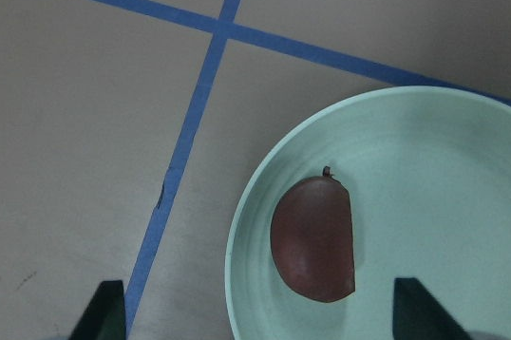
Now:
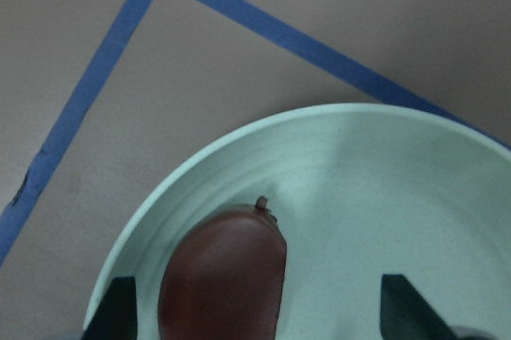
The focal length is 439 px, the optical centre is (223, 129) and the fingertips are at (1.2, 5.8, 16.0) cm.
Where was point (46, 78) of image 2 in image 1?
[163, 118]
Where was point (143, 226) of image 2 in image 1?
[250, 200]
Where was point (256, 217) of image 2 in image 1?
[325, 178]
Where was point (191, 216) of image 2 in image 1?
[280, 191]
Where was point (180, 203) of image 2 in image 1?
[271, 183]
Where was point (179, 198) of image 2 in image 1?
[270, 179]
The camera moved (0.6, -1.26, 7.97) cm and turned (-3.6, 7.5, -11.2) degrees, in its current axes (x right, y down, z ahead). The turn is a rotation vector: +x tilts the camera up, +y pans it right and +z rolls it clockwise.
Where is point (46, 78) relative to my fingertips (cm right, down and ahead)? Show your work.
Match in image 1: (163, 118)
Lens distortion: small
With the camera's turn undone = (163, 118) rotated by (3.6, -7.5, 11.2) degrees = (109, 72)
Disparity in x = 109 - 46 = 63 px
Pixels from centre = 109 - 223 = -114 px
Depth = (focal length * move right - pixels from centre * move ahead) / disparity = (439 * 0.6 - (-114) * 7.97) / 63 = (263.4 - (-908.58)) / 63 = 1171.98 / 63 = 18.6 cm
Right of the camera = (x - centre x) * depth / focal length = (46 - 223) * 18.6 / 439 = -7.5 cm
Down from the camera = (y - centre y) * depth / focal length = (78 - 129) * 18.6 / 439 = -2.2 cm
Offset = (right, down, depth) - fingertips = (-7.5, -2.2, 18.6) - (1.2, 5.8, 16.0) = (-8.7, -8.0, 2.6) cm
If I closed now, would that point be between the fingertips? no
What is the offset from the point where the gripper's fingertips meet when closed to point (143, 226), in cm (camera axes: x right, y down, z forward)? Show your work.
Match in image 1: (250, 200)
Lens distortion: small
With the camera's turn undone = (250, 200) rotated by (3.6, -7.5, 11.2) degrees = (181, 170)
Disparity in y = 170 - 226 = -56 px
Pixels from centre = 170 - 129 = 41 px
Depth = (focal length * move down - pixels from centre * move ahead) / disparity = (439 * (-1.26) - 41 * 7.97) / (-56) = (-553.14 - 326.77) / (-56) = -879.91 / (-56) = 15.7 cm
Right of the camera = (x - centre x) * depth / focal length = (143 - 223) * 15.7 / 439 = -2.9 cm
Down from the camera = (y - centre y) * depth / focal length = (226 - 129) * 15.7 / 439 = 3.5 cm
Offset = (right, down, depth) - fingertips = (-2.9, 3.5, 15.7) - (1.2, 5.8, 16.0) = (-4.1, -2.3, -0.3) cm
If I closed now, would that point be between the fingertips? no
